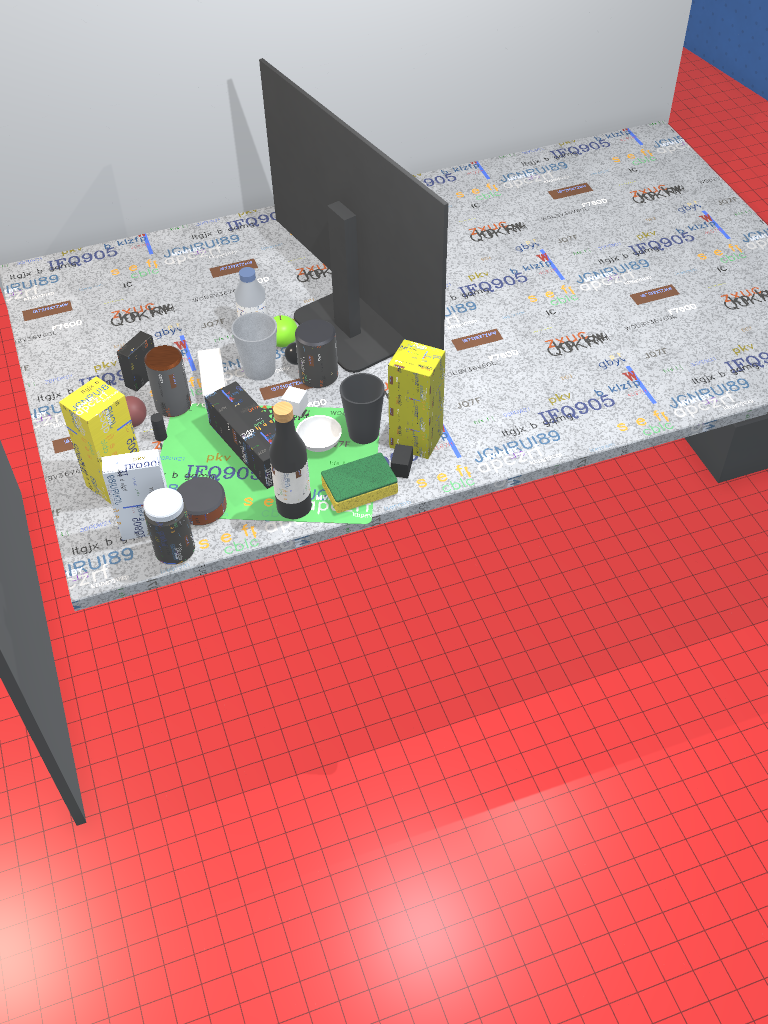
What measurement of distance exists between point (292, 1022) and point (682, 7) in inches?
87.91

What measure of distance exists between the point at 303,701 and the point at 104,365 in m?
0.841

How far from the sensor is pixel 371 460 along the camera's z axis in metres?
1.929

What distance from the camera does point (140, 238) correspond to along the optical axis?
240.8cm

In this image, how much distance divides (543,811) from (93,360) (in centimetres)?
126.6

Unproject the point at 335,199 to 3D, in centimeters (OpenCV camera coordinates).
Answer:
(-8.7, -56.1, 201.8)

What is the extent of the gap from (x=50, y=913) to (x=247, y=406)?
1057mm

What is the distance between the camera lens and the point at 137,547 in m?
1.858

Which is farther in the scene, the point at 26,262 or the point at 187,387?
the point at 26,262

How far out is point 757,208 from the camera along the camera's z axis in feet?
11.842

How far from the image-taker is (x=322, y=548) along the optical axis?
2734 mm

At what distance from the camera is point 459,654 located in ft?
8.302

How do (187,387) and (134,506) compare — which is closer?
(134,506)

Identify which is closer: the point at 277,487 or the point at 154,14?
the point at 277,487

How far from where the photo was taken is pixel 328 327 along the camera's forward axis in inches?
80.39

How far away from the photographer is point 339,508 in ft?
6.192

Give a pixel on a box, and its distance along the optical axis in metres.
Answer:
(132, 488), 1.778 metres

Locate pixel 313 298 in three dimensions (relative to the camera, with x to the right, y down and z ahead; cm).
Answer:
(-14.2, -43.1, 226.8)
